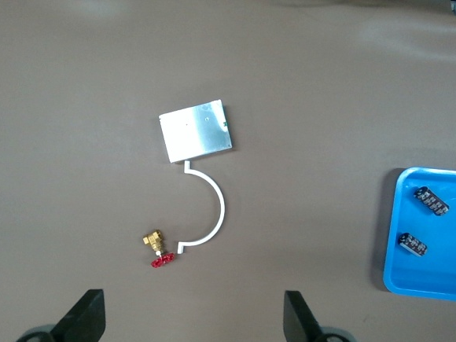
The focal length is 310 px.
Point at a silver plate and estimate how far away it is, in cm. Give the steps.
Position in the image: (196, 131)
Edges: (164, 139), (226, 123)
Size in the image = √((226 − 164)² + (139 − 123)²) = 64 px
True size ≈ 13.1 cm
Depth = focal length × true size ÷ size in the image = 310 × 13.1 ÷ 64 = 63.5 cm
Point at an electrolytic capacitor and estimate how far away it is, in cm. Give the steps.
Position in the image: (423, 194)
Edges: (418, 189), (445, 213)
Size in the image = √((445 − 418)² + (213 − 189)²) = 36 px
True size ≈ 7.1 cm
Depth = focal length × true size ÷ size in the image = 310 × 7.1 ÷ 36 = 61.1 cm
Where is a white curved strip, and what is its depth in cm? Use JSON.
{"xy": [189, 171], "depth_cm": 64.0}
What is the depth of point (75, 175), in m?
0.674
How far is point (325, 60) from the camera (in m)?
0.628
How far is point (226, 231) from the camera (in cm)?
66.3
